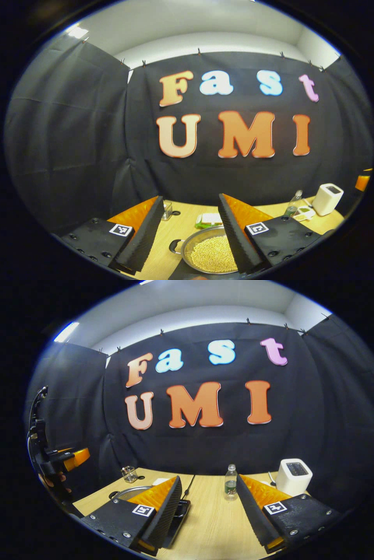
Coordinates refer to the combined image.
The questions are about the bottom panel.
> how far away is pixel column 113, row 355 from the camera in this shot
Roughly 82.1 centimeters.
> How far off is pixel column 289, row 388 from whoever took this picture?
Roughly 48.7 centimeters.
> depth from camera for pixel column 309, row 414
Roughly 44.3 centimeters.
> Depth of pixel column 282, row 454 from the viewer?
Roughly 50.4 centimeters.
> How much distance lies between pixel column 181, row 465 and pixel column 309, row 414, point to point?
Roughly 79.6 centimeters.
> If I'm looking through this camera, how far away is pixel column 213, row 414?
Roughly 61.1 centimeters.
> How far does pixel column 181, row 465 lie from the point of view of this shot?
Roughly 69.7 centimeters.
